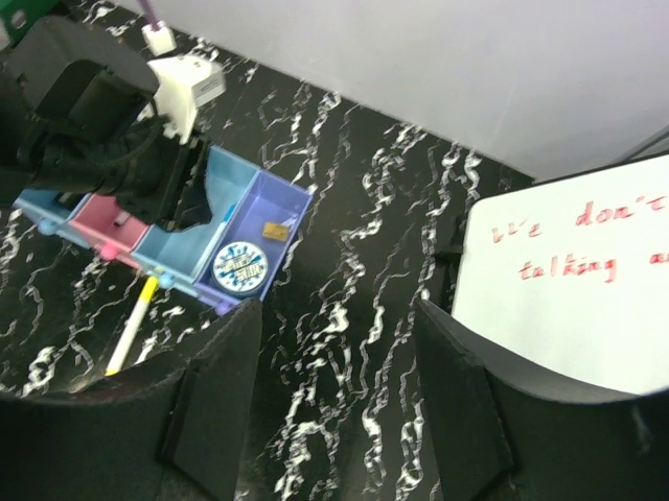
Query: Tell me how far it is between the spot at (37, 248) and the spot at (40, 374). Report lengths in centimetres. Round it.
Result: Around 15 centimetres
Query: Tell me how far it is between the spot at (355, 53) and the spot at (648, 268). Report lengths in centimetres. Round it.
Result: Around 46 centimetres
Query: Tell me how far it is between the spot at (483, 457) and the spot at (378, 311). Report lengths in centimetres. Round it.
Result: Around 49 centimetres
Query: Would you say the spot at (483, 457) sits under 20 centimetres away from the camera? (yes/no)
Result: Yes
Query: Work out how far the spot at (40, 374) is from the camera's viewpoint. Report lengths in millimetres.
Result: Around 455 millimetres
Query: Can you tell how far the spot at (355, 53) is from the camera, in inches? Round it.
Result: Around 23 inches
